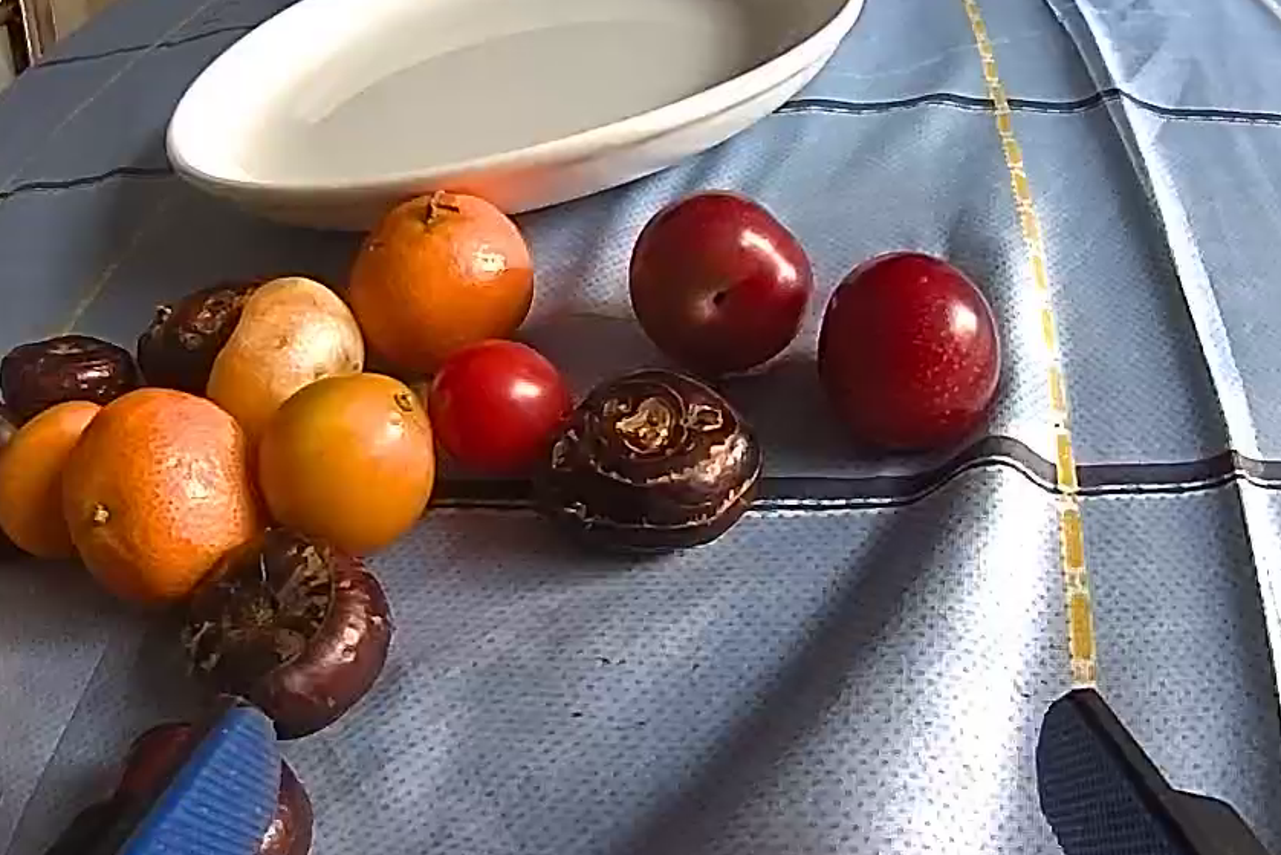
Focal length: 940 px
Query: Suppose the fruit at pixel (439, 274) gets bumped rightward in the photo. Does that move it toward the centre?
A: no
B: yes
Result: B
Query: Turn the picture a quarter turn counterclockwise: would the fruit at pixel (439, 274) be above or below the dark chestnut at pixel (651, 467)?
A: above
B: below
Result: B
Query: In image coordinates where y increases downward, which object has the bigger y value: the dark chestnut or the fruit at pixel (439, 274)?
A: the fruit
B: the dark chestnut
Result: B
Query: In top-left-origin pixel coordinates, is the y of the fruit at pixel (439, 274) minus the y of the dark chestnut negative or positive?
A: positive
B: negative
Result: B
